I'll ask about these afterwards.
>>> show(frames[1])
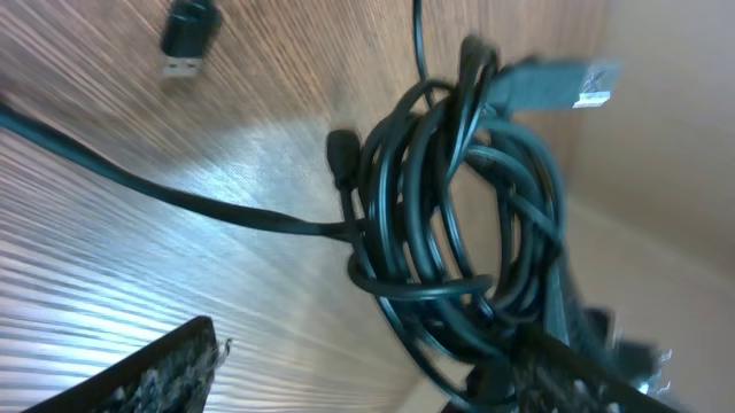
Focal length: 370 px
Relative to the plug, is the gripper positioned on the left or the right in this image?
right
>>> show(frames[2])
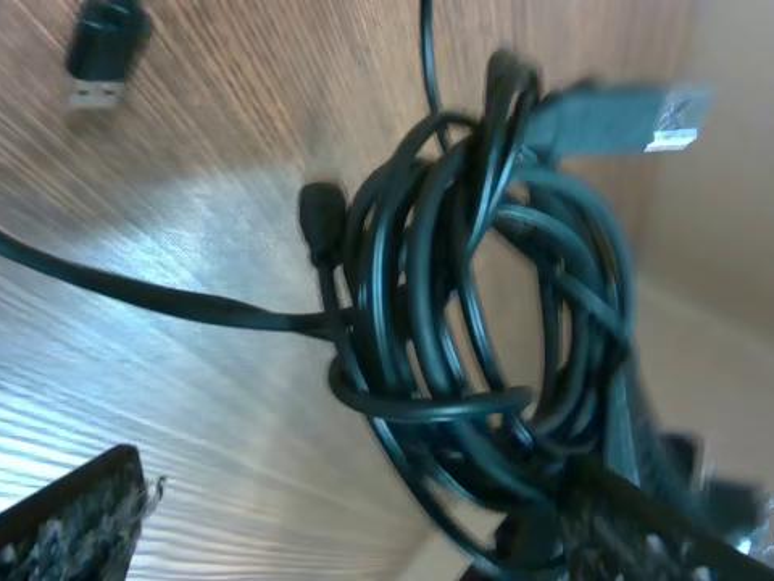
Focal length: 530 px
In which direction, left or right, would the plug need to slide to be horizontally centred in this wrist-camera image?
right
